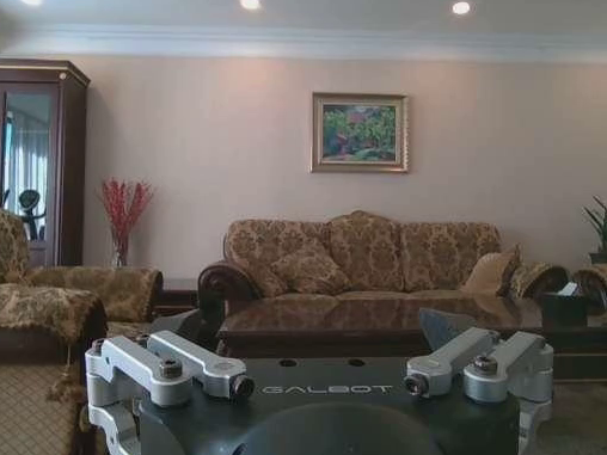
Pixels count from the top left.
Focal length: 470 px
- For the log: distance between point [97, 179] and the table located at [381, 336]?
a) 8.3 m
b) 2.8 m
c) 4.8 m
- b)
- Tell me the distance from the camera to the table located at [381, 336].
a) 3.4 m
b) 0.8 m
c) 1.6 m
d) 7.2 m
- c)
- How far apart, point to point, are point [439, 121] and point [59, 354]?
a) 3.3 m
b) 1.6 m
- a)
